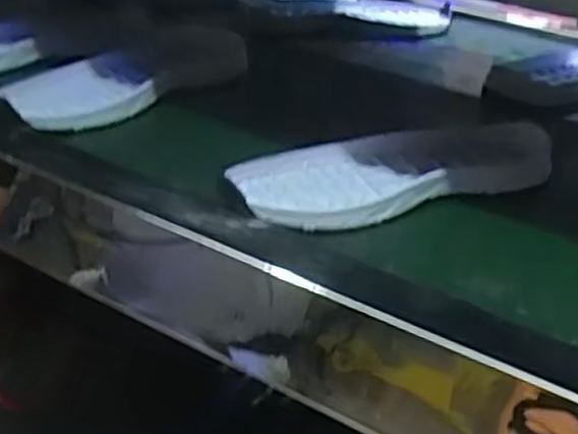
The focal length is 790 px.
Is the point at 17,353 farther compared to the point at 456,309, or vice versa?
the point at 17,353

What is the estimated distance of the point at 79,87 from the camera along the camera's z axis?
0.697m

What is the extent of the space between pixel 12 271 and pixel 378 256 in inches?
19.27

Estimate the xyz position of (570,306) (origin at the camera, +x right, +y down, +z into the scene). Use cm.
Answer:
(17.4, 5.5, 48.2)

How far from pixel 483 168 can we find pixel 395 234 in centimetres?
10.3

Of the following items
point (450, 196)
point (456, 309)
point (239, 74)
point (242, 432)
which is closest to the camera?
point (456, 309)

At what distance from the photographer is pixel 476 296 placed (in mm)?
478

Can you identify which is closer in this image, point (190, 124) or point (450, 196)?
point (450, 196)

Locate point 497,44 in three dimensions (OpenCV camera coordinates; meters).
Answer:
(0.250, -0.207, 0.953)

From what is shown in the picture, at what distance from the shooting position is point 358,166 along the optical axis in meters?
0.616

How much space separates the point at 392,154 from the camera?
629mm

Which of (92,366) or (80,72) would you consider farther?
(92,366)

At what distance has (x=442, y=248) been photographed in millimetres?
539

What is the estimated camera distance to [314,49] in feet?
2.742

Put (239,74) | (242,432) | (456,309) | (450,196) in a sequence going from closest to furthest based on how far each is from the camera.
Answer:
(456,309) → (450,196) → (242,432) → (239,74)

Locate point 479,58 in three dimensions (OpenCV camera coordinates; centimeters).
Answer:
(19.7, -16.3, 81.9)

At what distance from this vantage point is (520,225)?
581 millimetres

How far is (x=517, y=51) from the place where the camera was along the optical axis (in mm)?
929

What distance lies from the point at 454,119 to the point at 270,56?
0.639ft

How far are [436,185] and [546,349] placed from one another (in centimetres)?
18.1

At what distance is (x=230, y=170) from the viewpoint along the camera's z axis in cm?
57.3

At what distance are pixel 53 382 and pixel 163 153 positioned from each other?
0.330 metres

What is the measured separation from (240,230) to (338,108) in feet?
0.914
